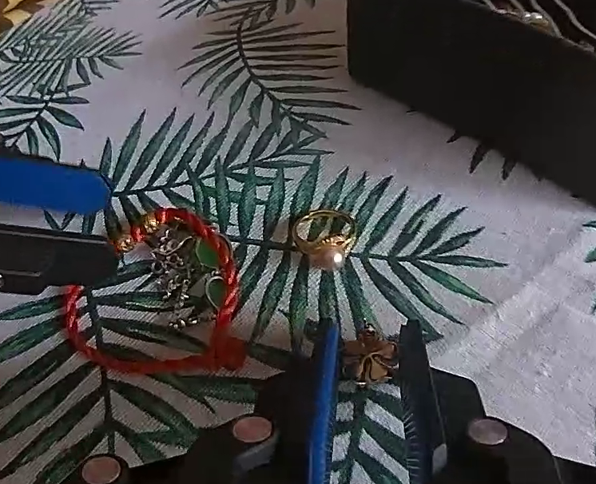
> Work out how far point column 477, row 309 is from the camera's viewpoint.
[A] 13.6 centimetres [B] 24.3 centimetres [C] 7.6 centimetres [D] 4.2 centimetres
A
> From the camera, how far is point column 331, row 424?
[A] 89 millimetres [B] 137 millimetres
A
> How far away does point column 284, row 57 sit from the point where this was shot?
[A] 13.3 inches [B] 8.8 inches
B
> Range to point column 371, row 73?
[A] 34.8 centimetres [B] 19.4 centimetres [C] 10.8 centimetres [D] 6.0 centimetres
B
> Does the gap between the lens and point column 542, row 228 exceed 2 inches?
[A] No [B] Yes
B
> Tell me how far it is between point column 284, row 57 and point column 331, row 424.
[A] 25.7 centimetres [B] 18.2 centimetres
B
